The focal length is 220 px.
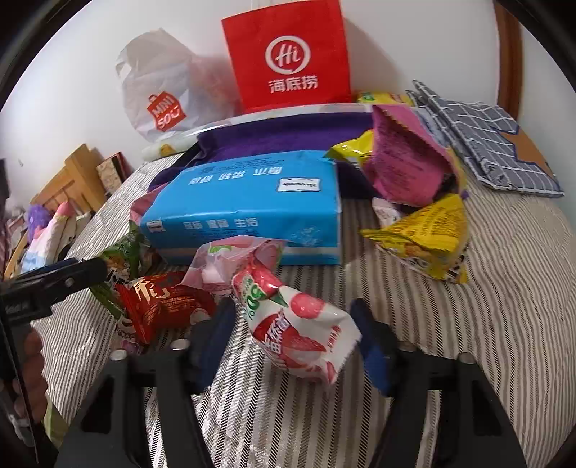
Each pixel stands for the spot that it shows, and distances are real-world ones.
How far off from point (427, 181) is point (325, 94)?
351 millimetres

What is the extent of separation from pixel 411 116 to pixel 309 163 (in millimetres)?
80

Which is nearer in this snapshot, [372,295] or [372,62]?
[372,295]

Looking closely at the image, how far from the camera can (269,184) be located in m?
0.141

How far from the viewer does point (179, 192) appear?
15.9 cm

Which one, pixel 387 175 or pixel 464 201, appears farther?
pixel 464 201

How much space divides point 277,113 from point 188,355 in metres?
0.401

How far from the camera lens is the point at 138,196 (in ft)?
1.055

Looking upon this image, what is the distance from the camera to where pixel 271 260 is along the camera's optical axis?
0.115 metres

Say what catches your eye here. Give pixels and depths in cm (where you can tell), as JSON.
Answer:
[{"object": "red-and-white strawberry snack pack", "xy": [299, 331], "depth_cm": 8.4}, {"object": "striped bedcover", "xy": [504, 287]}, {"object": "red paper bag", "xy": [288, 58], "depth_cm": 30.8}, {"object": "blue tissue pack", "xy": [251, 208], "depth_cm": 13.0}]

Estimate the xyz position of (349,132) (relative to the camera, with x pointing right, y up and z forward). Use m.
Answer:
(0.094, 0.185, 0.324)

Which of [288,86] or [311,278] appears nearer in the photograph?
[311,278]

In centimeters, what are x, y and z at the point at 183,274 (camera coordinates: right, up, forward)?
(-8.6, -2.3, 15.9)

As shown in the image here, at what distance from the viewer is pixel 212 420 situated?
96 mm

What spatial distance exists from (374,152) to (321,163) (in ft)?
0.158

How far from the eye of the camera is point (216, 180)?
15.7cm

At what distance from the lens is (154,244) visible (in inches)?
6.43

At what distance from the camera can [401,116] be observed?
3.59 inches
